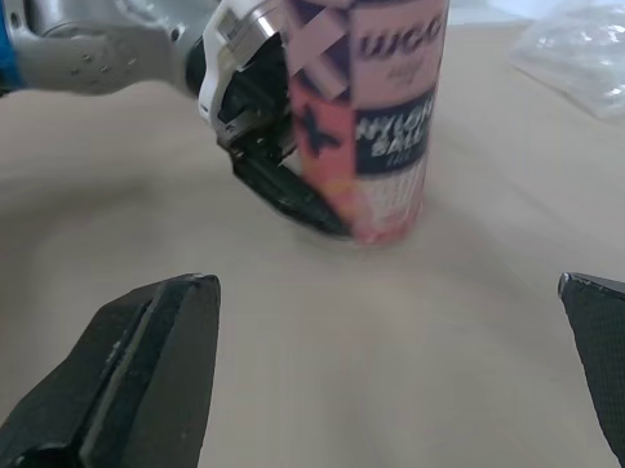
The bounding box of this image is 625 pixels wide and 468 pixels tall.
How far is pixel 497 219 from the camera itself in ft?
0.966

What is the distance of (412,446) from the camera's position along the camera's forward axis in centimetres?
17.1

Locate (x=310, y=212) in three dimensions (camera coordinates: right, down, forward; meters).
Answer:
(-0.001, -0.011, 0.255)

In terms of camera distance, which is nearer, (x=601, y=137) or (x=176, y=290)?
(x=176, y=290)

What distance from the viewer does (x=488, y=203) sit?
0.309m

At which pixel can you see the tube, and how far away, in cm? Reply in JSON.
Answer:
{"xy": [366, 85], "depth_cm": 19.8}

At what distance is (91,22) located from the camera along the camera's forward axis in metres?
0.279

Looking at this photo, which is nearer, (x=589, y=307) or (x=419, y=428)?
(x=589, y=307)

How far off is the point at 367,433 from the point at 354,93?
129 mm

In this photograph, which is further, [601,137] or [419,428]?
[601,137]

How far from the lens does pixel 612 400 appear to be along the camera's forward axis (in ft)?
0.264

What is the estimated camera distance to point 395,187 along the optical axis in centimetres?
24.1

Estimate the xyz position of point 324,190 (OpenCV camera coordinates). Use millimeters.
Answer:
(6, -21, 248)

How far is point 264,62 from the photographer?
9.67 inches

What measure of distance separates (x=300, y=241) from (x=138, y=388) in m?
0.219

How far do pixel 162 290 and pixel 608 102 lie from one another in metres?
0.465

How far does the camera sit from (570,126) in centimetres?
41.0

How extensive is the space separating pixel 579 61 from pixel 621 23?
48 millimetres
